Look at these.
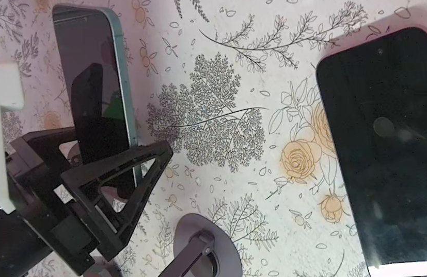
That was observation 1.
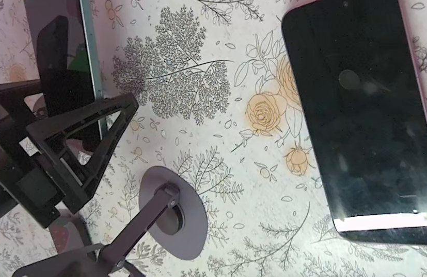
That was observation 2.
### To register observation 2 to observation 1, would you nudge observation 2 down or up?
Down

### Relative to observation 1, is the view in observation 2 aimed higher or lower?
Lower

